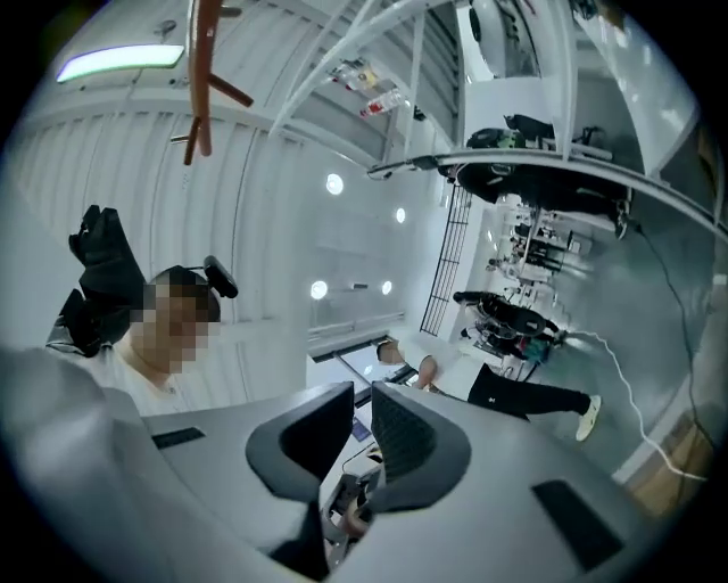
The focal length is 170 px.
For this image, determine the depth of point x=225, y=300. Reply in plain English.

About 1.39m from the camera.

For this image, determine the depth of point x=213, y=335. Reply in plain English.

About 1.35m from the camera.

